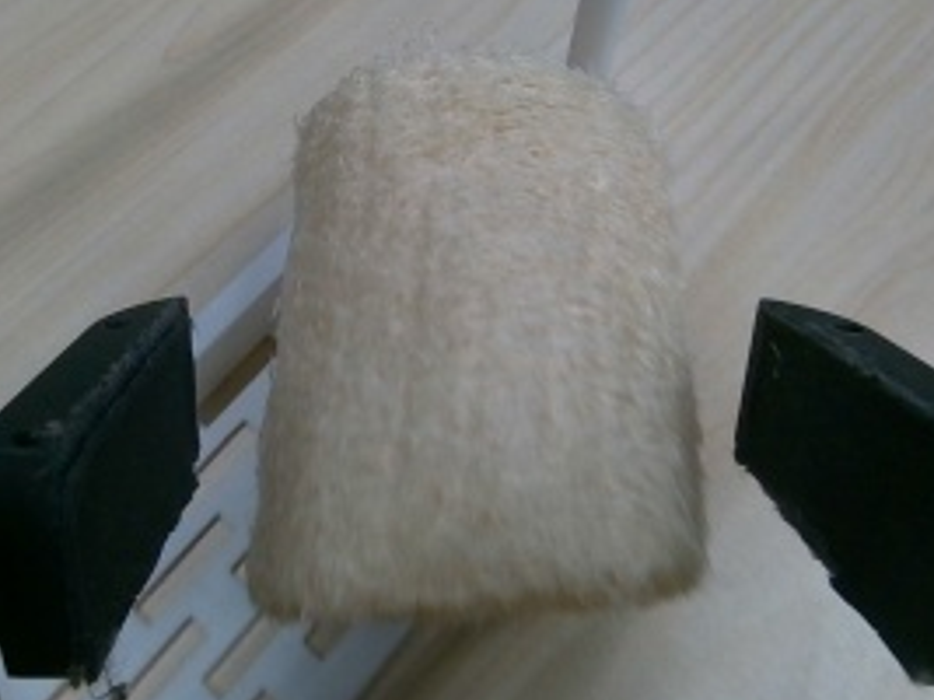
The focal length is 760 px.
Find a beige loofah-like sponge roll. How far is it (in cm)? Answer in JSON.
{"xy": [480, 474], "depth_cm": 8.3}
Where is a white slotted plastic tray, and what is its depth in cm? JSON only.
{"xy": [208, 659], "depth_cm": 13.1}
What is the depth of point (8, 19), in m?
0.197
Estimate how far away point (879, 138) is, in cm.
17.3
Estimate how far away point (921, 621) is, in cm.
7.1
